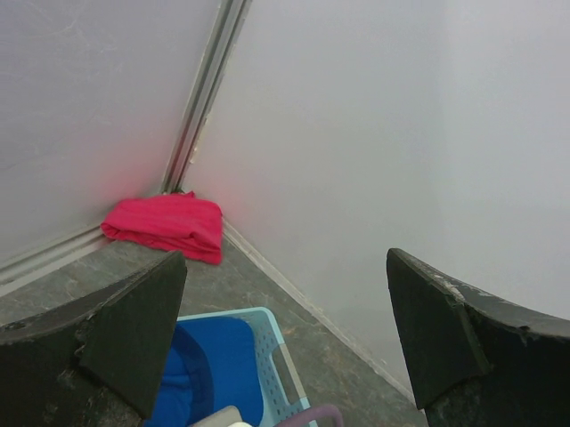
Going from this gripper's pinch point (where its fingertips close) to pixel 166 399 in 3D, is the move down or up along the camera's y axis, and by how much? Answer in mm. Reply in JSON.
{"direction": "down", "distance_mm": 233}

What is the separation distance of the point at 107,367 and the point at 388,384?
2.248 ft

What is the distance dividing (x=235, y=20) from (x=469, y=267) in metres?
0.540

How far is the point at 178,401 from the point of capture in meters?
0.470

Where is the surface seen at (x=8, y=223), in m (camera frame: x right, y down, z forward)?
(-0.411, 0.016, 0.501)

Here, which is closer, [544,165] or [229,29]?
[544,165]

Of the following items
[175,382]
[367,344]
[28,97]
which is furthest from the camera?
[367,344]

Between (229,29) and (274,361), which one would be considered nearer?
(274,361)

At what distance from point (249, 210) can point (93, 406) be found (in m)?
0.635

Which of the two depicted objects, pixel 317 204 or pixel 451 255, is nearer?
pixel 451 255

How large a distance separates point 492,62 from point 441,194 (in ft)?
0.595

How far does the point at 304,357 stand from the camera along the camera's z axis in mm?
618

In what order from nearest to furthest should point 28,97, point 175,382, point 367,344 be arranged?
point 28,97, point 175,382, point 367,344

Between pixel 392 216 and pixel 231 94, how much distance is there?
0.364 m

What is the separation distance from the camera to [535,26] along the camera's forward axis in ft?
1.299

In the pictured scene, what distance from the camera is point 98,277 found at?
0.548 m

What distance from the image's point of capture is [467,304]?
8.5cm

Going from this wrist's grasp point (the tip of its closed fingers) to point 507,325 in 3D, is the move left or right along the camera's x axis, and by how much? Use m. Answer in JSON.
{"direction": "right", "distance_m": 0.046}

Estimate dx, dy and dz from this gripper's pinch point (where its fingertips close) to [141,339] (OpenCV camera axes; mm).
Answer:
(-42, 18, -47)

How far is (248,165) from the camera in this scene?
67.5cm

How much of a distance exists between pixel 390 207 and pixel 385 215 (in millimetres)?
17

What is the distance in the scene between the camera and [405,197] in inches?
21.14

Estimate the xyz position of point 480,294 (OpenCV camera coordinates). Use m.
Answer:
(0.051, 0.022, 0.093)

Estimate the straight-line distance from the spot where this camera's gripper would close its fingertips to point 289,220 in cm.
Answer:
51.6

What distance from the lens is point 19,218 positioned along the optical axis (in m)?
0.511

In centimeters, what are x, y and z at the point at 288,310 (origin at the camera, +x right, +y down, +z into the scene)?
(-0.5, 19.0, 67.4)

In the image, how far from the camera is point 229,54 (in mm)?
611
